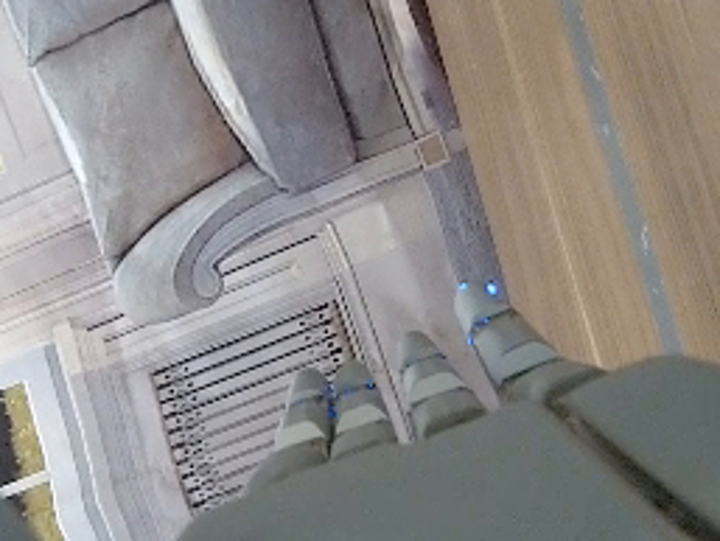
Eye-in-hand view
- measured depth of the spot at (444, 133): 58 cm.
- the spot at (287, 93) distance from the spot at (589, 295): 32 cm.
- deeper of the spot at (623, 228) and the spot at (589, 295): The spot at (589, 295).
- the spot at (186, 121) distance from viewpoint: 58 cm.
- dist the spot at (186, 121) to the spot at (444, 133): 24 cm.
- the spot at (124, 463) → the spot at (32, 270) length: 20 cm.
